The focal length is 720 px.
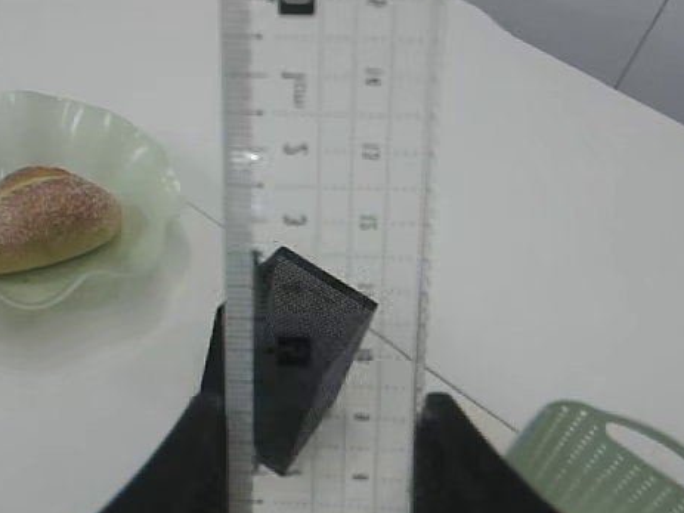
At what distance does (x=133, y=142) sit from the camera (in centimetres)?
58.6

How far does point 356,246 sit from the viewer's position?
10.8 centimetres

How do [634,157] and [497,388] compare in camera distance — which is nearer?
[497,388]

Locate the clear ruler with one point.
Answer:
(330, 231)

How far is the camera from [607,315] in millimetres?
644

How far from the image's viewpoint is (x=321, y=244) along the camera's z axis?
10.7 centimetres

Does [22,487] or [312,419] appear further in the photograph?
[22,487]

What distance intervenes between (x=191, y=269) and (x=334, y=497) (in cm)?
46.6

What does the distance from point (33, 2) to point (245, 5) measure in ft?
2.593

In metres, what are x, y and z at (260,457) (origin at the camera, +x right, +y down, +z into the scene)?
(-0.013, 0.031, 0.112)

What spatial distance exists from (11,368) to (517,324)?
389 millimetres

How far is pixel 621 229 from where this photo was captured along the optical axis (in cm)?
74.0

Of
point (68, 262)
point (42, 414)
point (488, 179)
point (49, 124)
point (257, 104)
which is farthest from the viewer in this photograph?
point (488, 179)

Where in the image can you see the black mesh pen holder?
[300,357]

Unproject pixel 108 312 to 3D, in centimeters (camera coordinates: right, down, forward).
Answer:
(-16.8, 4.0, 51.8)

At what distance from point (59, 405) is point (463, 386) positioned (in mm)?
285

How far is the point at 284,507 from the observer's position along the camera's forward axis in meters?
0.115

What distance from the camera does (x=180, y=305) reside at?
1.763ft

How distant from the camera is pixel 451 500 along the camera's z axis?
3.45 inches
